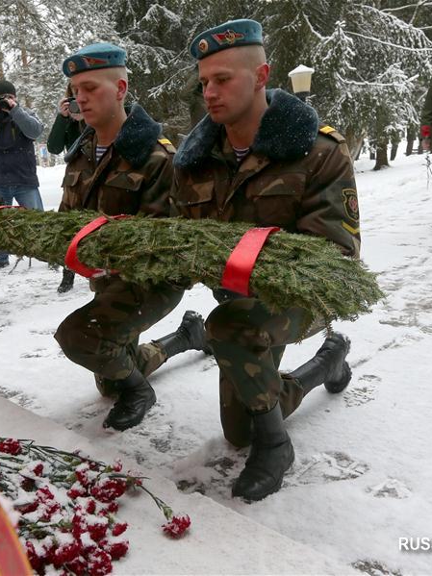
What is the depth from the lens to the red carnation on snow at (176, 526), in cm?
160.8
